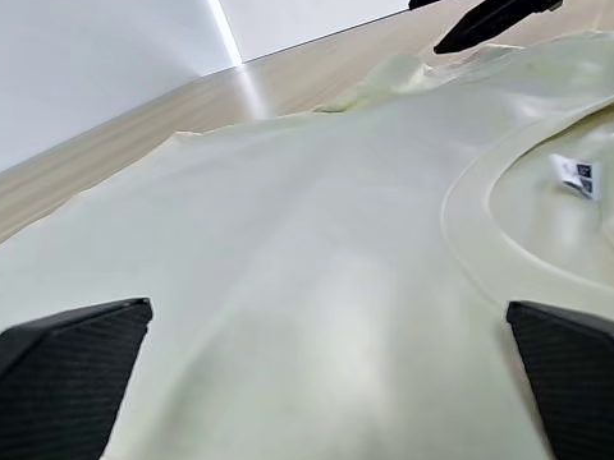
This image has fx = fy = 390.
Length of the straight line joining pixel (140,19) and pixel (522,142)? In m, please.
0.798 m
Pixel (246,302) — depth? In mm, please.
151 mm
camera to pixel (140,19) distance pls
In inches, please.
30.4 in
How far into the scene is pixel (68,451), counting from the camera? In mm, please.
67 mm
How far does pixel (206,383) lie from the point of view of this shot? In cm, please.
12.4 cm
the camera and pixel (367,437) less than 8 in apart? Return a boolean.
True
